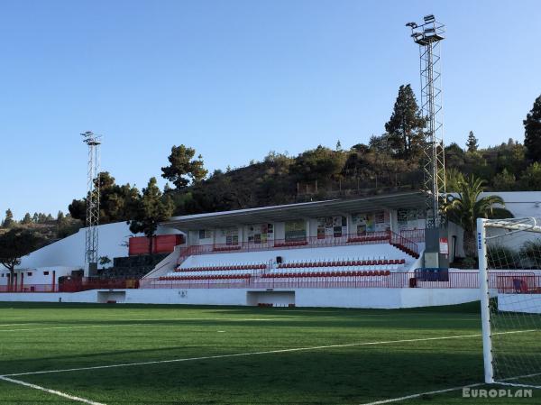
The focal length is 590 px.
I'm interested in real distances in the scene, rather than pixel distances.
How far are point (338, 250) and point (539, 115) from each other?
4068cm

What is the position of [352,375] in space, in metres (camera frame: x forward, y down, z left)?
(8.11, 2.38, -1.12)

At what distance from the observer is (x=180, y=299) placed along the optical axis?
1793 inches

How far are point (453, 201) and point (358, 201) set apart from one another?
745 cm

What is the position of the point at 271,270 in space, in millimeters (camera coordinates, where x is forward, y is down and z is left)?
(46156, 5289, -106)

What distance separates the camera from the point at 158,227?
62.3 meters

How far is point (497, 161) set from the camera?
7225 cm

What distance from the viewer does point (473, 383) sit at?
738 cm

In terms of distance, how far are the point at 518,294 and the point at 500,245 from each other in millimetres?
11021

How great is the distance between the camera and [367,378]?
7879 mm

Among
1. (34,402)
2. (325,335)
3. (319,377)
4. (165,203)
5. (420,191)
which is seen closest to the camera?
(34,402)

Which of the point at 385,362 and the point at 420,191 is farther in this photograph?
the point at 420,191

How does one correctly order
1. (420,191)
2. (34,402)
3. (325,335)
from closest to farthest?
(34,402) → (325,335) → (420,191)

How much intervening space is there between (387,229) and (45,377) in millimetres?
38739

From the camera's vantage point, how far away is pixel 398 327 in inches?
664

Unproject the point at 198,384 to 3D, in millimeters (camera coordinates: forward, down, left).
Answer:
(7555, 2331, 918)

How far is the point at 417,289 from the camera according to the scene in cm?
3234

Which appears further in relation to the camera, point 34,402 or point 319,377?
point 319,377

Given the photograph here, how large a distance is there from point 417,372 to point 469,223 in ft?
108

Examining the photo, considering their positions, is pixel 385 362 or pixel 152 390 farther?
pixel 385 362

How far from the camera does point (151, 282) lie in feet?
167

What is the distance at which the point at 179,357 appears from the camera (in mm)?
10281

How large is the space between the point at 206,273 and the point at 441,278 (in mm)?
22589
